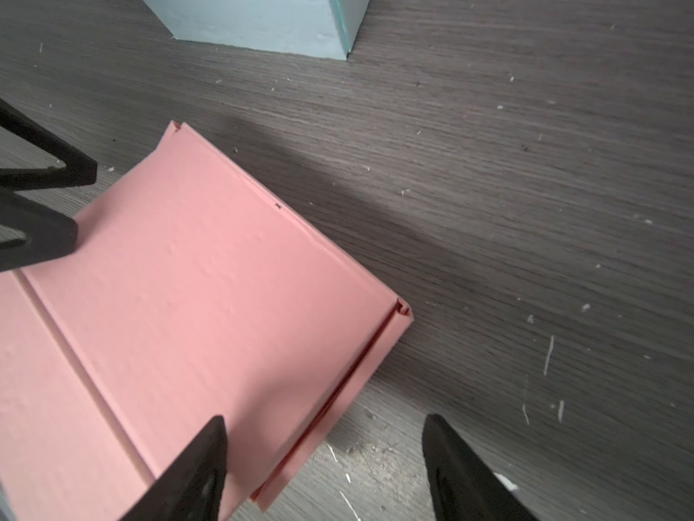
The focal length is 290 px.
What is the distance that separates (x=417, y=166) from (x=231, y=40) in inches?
6.15

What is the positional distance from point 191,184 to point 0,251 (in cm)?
7.6

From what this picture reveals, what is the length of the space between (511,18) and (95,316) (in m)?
0.237

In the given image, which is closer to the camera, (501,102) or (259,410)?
(259,410)

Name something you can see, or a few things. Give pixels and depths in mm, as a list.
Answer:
- box (199, 293): 115 mm

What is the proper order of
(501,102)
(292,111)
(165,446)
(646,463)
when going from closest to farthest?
(165,446) < (646,463) < (501,102) < (292,111)

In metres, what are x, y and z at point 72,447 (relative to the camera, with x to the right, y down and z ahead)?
(-0.101, 0.064, 0.099)

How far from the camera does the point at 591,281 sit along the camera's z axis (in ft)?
0.442

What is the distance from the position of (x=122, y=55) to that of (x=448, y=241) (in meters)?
0.298

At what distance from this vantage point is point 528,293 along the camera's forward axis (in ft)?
0.460

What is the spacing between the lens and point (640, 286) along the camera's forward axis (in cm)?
13.0

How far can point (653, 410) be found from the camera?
0.409 feet

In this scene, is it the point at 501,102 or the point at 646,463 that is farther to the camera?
the point at 501,102

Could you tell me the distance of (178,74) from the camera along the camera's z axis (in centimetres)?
21.5

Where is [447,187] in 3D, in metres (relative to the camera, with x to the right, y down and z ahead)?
(0.051, -0.035, 0.155)

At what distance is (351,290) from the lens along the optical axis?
11.3cm

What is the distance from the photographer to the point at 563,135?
144 millimetres

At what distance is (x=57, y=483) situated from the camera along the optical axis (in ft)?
0.313
